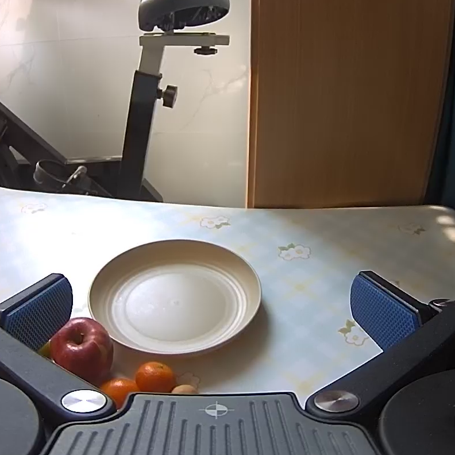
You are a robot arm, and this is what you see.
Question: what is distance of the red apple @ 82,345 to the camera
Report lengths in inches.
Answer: Estimated at 14.0 inches.

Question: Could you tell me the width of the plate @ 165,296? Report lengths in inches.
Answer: It's about 7.6 inches across.

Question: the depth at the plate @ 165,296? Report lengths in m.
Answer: Depth: 0.491 metres.

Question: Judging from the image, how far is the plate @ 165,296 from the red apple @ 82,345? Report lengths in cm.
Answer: Estimated: 14.9 centimetres.

